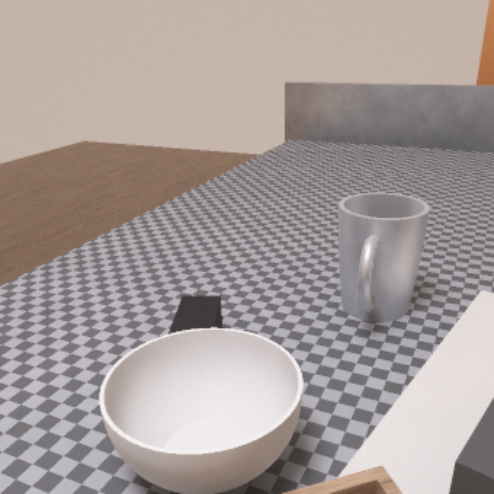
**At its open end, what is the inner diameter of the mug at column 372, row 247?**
0.063 m

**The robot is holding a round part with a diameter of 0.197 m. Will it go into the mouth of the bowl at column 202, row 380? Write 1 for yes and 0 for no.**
0

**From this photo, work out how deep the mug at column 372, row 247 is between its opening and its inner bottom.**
0.086 m

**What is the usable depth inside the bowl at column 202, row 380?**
0.051 m

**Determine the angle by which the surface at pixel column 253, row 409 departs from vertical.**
43°

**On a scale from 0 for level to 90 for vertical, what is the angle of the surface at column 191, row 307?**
0°

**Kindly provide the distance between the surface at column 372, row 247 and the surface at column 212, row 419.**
0.165 m

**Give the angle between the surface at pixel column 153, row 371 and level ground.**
76°

